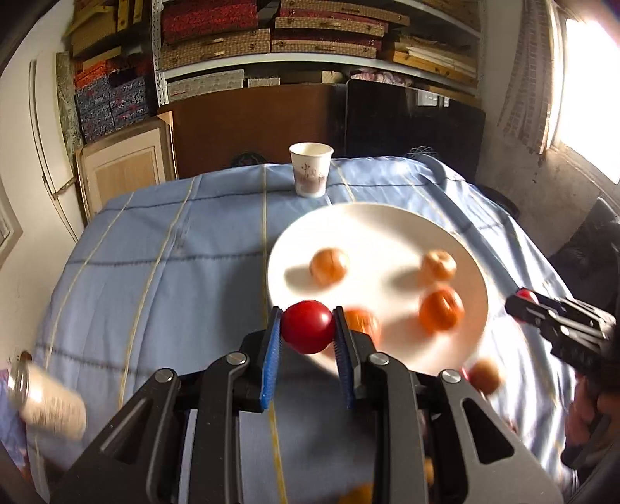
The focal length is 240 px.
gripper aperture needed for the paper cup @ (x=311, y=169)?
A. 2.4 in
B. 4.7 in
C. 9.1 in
A

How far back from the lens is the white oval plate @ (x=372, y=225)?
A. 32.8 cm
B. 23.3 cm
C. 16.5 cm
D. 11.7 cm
A

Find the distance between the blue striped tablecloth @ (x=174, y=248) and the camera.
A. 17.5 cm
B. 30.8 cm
B

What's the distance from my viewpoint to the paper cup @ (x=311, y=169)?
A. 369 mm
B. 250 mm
A

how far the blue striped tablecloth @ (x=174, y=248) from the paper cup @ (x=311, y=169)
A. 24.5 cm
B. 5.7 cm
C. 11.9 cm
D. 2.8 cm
A

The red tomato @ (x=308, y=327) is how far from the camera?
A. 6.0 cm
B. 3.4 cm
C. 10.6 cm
C

